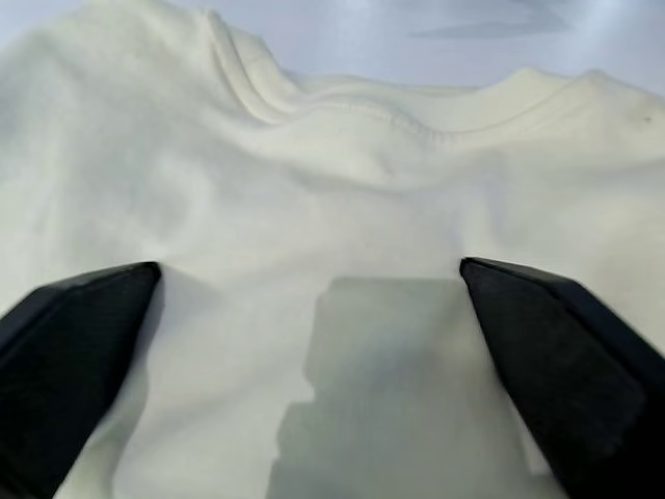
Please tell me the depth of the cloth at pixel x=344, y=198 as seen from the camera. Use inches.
It's about 4.0 inches away.

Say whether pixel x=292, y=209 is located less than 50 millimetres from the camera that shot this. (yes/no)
No

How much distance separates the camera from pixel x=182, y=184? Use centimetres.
Its depth is about 10.9 centimetres.

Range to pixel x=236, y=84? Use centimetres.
Estimated at 12.8 centimetres.

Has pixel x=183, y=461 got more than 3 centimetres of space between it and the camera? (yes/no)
Yes

